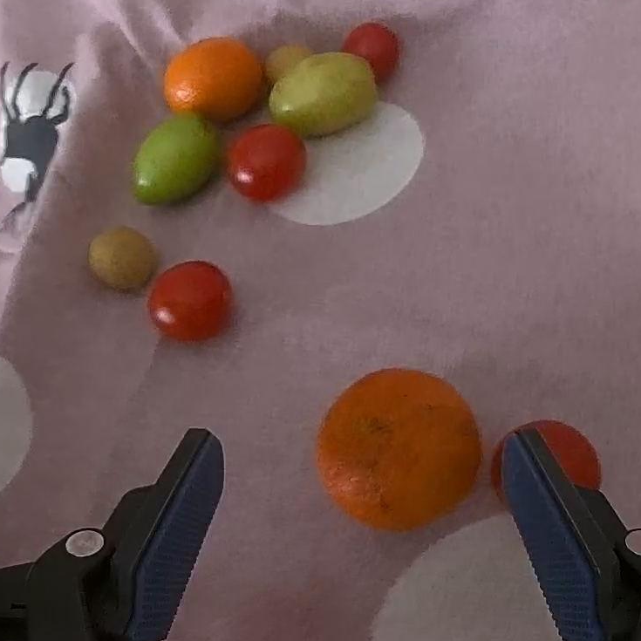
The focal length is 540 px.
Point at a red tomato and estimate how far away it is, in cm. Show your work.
Pixel: (188, 300)
Edge pixels: (190, 262), (190, 341)
Apparent span = 341 - 262 = 79 px
Physical span ≈ 2.7 cm
Distance = focal length · physical span / apparent span = 540 · 2.7 / 79 = 18.5 cm
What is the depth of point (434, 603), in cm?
12.3
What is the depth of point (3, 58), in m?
0.245
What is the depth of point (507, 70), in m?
0.216
